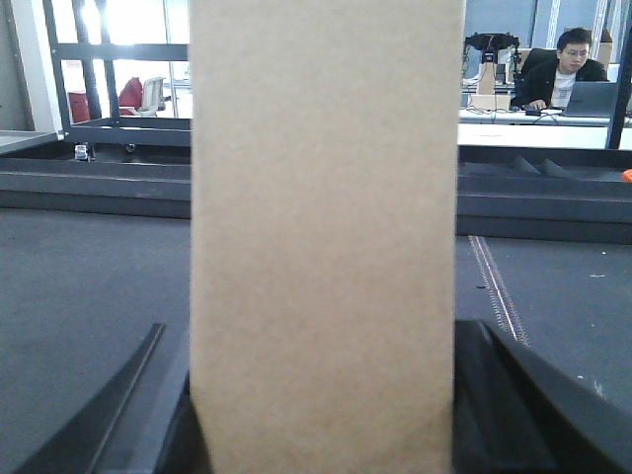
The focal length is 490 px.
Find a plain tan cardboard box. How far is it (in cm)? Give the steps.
Location: (326, 197)
Opposite edges: (192, 237), (454, 237)
Size in pixels = 454 − 192 = 262 px
Real size ≈ 4.7 cm
Distance from the camera = focal length × real size / size in pixels = 490 × 4.7 / 262 = 8.8 cm
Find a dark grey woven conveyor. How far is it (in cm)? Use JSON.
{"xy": [90, 277], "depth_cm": 77.2}
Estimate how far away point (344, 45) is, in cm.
8.5
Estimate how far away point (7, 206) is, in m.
1.100
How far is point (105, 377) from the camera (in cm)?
54.2
